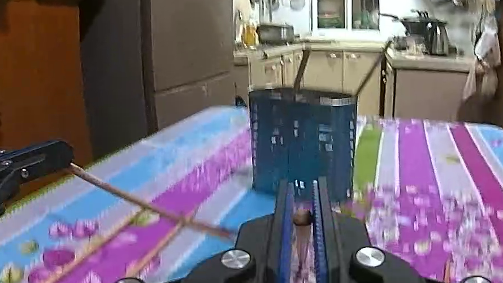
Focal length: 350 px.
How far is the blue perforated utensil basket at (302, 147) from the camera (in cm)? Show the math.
Physical size ≈ 13.9 cm
Edges: (250, 139), (355, 149)
Apparent size = √((355 − 250)² + (149 − 139)²) = 105 px
Distance = focal length × physical size / apparent size = 350 × 13.9 / 105 = 46.3 cm
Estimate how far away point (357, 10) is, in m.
3.695
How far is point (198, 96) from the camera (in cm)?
128.1
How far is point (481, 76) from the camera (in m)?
1.558
